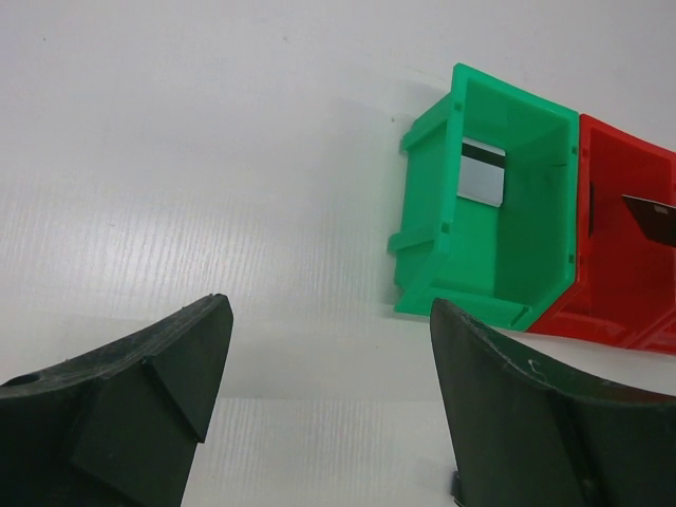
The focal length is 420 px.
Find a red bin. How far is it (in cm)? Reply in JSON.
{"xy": [618, 303], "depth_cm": 38.7}
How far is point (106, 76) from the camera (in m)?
0.285
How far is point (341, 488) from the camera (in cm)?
30.5
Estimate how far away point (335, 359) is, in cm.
31.6
